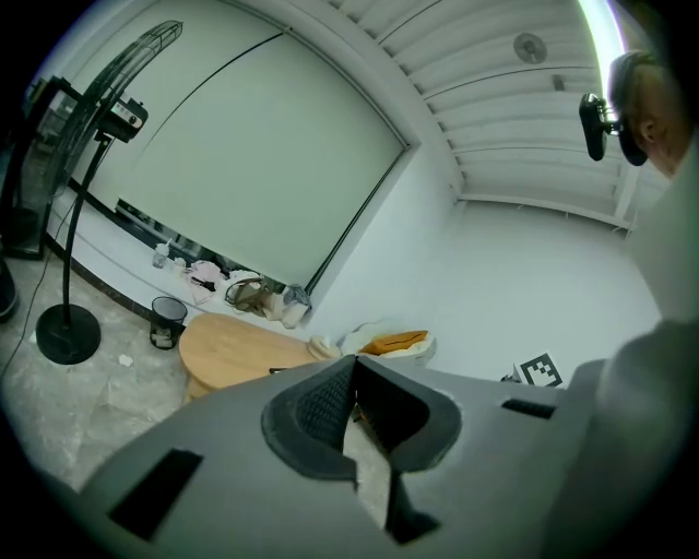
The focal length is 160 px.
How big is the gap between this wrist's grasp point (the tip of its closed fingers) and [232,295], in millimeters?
1187

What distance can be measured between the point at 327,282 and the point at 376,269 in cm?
47.4

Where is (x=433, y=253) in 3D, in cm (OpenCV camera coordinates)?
(104.3, -30.2, 195.1)

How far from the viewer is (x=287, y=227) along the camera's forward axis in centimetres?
124.0

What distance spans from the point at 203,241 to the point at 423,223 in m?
2.02

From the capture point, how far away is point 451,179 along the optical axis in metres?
1.69

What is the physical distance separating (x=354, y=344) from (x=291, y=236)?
3.544ft

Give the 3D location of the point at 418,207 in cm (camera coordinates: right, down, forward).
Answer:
(71.7, -73.4, 158.8)

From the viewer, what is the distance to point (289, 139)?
98.6 cm

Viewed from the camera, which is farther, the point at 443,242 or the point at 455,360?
the point at 443,242

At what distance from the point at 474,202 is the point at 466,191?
179 millimetres

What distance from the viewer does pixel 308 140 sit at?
105.5 centimetres

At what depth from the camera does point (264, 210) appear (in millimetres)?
1098

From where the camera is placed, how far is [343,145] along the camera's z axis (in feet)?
3.95

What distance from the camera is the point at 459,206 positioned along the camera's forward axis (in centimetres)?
189.8

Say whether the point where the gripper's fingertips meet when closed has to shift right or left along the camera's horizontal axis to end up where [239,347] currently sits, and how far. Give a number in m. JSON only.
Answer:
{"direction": "left", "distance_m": 0.507}

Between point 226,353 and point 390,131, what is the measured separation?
2.19m

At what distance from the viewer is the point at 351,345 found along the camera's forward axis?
1.39m

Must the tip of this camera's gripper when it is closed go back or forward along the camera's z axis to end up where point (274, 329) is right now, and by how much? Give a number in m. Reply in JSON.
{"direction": "forward", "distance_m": 1.024}

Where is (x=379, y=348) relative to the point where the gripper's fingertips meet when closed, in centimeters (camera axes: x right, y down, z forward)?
(19.6, 45.0, 99.3)

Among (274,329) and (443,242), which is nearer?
(274,329)

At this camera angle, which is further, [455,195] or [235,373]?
[455,195]

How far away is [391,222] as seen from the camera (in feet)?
4.77

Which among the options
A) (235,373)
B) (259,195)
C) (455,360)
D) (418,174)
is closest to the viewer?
(235,373)

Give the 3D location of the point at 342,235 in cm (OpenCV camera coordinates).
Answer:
(-7.6, -39.8, 151.6)

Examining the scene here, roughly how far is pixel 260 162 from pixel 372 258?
1.19 metres

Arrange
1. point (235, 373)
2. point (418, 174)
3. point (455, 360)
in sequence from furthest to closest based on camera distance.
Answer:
point (418, 174) > point (455, 360) > point (235, 373)
